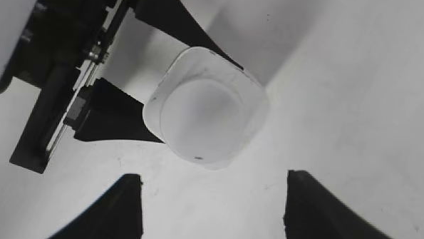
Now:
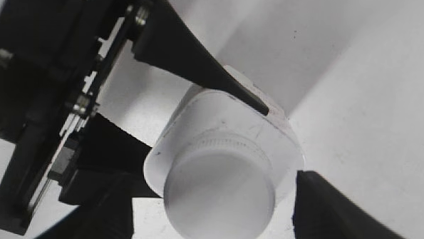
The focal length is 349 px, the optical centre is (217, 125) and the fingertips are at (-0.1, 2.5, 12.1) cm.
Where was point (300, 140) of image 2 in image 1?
[272, 104]
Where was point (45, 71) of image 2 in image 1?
[70, 20]
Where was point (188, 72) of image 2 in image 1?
[177, 32]
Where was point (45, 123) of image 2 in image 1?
[67, 65]
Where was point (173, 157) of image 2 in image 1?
[166, 95]
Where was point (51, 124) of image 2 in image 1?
[70, 70]
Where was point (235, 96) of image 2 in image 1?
[215, 52]
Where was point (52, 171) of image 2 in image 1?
[67, 118]
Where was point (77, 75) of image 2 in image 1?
[92, 29]
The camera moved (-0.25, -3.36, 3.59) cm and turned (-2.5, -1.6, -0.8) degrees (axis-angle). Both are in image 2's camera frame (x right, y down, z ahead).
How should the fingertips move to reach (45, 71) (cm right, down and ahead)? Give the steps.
Same point in image 1: (70, 20)
Lens distortion: small
Without the rotation = (70, 20) rotated by (2.5, 1.6, 0.8) degrees = (81, 2)
Disparity in y = 2 − 71 = -69 px
Pixels from centre = 2 − 125 = -123 px
Depth = (focal length × move down − pixels from centre × move ahead) ÷ disparity = (349 × (-3.36) − (-123) × 3.59) ÷ (-69) = (-1172.64 − (-441.57)) ÷ (-69) = -731.07 ÷ (-69) = 10.6 cm
Right of the camera = (x − centre x) × depth ÷ focal length = (45 − 217) × 10.6 ÷ 349 = -5.2 cm
Down from the camera = (y − centre y) × depth ÷ focal length = (71 − 125) × 10.6 ÷ 349 = -1.6 cm
Offset = (right, down, depth) − fingertips = (-5.2, -1.6, 10.6) − (-0.1, 2.5, 12.1) = (-5.1, -4.1, -1.5) cm
Would closing now pinch that exact spot? no
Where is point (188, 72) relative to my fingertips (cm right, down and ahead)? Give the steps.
Same point in image 1: (177, 32)
Lens distortion: small
Without the rotation = (177, 32) rotated by (2.5, 1.6, 0.8) degrees = (188, 15)
Disparity in y = 15 − 72 = -57 px
Pixels from centre = 15 − 125 = -110 px
Depth = (focal length × move down − pixels from centre × move ahead) ÷ disparity = (349 × (-3.36) − (-110) × 3.59) ÷ (-57) = (-1172.64 − (-394.9)) ÷ (-57) = -777.74 ÷ (-57) = 13.6 cm
Right of the camera = (x − centre x) × depth ÷ focal length = (188 − 217) × 13.6 ÷ 349 = -1.1 cm
Down from the camera = (y − centre y) × depth ÷ focal length = (72 − 125) × 13.6 ÷ 349 = -2.1 cm
Offset = (right, down, depth) − fingertips = (-1.1, -2.1, 13.6) − (-0.1, 2.5, 12.1) = (-1.0, -4.6, 1.5) cm
Would closing now pinch that exact spot? no
